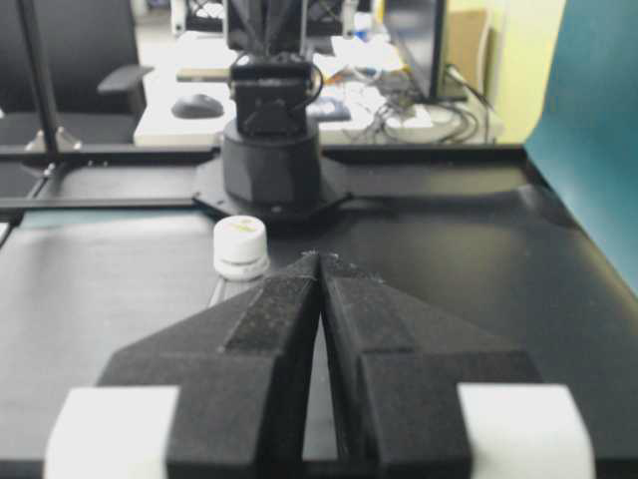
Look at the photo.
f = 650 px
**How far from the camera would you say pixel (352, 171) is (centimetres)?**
94.6 centimetres

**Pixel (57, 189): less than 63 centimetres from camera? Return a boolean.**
false

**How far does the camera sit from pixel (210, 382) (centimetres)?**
8.1 centimetres

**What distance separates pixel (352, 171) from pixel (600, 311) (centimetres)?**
42.2 centimetres

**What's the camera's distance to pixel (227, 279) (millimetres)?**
382 millimetres

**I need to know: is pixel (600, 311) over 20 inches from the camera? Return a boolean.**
true

